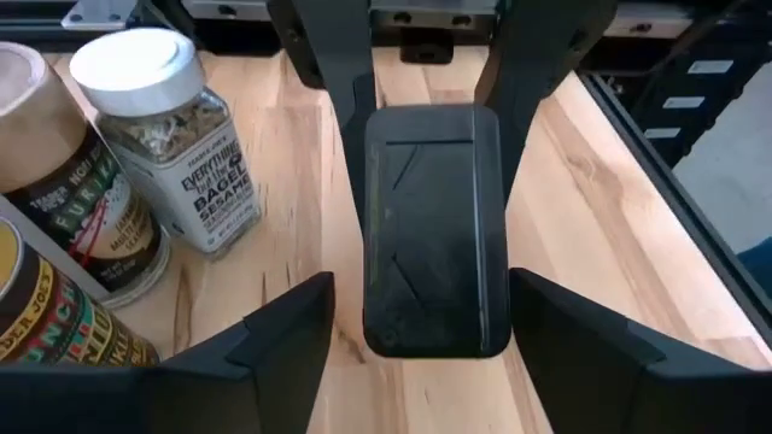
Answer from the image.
Query: Horizontally in the image, which side of the tan-lidded jar at pixel (x=65, y=185) is the gripper on?
Result: Right.
Query: Considering only horizontal position, should the white-lidded jar at pixel (x=164, y=122) be moved right or left to be centred in the frame?
Result: Right.
Query: Based on this camera view, which vertical direction (up or down) moves the gripper away from the white-lidded jar at pixel (x=164, y=122)?
Result: Down.
Query: Does 9 cm of forward motion undershoot the white-lidded jar at pixel (x=164, y=122), in terms of where the gripper's fingertips end up?
Result: No.
